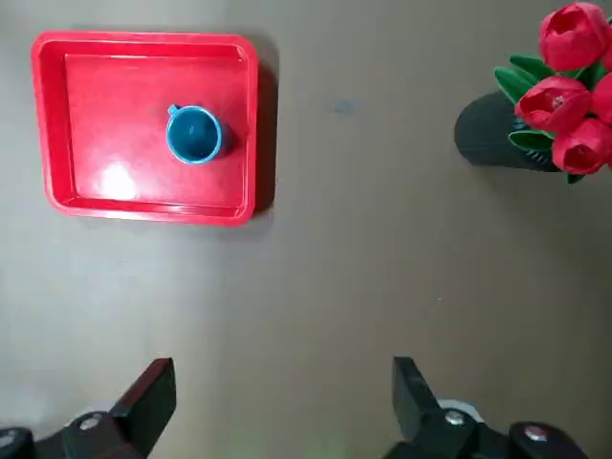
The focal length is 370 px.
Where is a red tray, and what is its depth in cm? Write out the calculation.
Location: (107, 86)
Edge pixels: (39, 124), (255, 130)
Apparent size = sqrt((255 - 39)^2 + (130 - 124)^2) = 216 px
Actual size ≈ 32.8 cm
Distance = focal length * actual size / apparent size = 370 * 32.8 / 216 = 56.2 cm
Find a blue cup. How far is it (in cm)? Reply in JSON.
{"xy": [194, 133], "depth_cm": 54.3}
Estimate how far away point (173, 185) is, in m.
0.58
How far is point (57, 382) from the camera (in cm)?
67.4
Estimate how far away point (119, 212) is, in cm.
56.5
